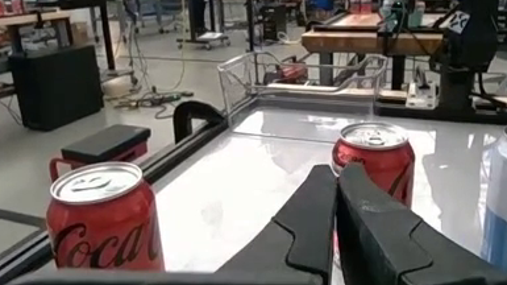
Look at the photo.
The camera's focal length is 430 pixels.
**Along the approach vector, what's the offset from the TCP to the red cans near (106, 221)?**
120 millimeters

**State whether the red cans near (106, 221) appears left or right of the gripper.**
left

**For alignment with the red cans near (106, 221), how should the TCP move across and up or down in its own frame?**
126 millimeters left and 92 millimeters down

